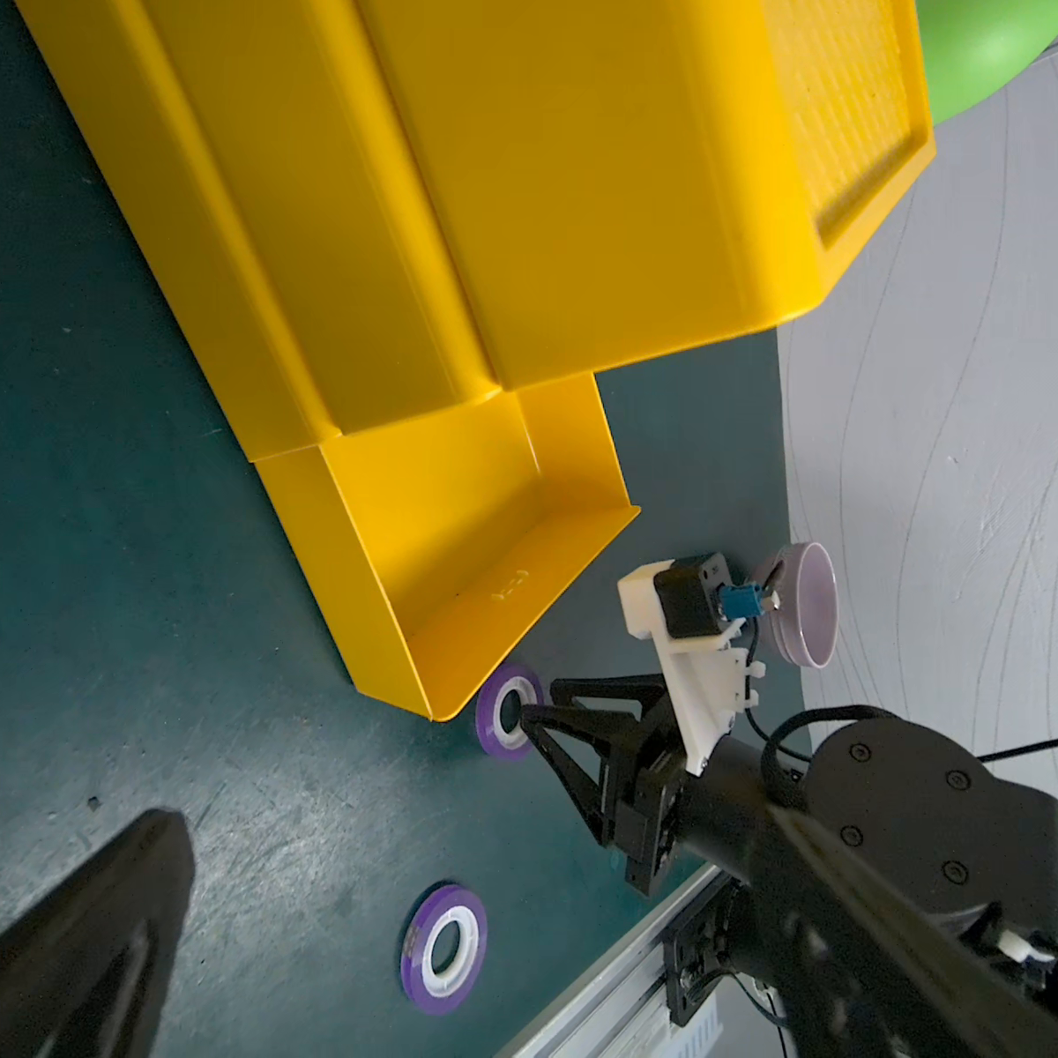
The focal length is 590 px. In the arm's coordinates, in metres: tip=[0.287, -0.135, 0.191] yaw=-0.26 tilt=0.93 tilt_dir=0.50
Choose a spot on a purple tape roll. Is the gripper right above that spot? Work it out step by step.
Purple tape roll: pixel (438, 994)
Where the gripper would land: (147, 701)
Error right in the image ~ 0.144 m
Error up in the image ~ -0.154 m
Image right, in the arm's axes = (cos(yaw), sin(yaw)) = (cos(-0.26), sin(-0.26)) = (0.966, -0.257)
Image up, in the arm's axes = (-sin(yaw), cos(yaw)) = (0.257, 0.966)
Move = error right * image right + error up * image up = 0.144 * (0.966, -0.257) + (-0.154) * (0.257, 0.966) = (0.100, -0.186) m
Goal = tip + move = (0.287, -0.135) + (0.100, -0.186) = (0.387, -0.321) m
Distance to move = sqrt(0.100**2 + (-0.186)**2) = 0.211 m
Lined up (within 0.02 m)? 0.211 >= 0.02, so no
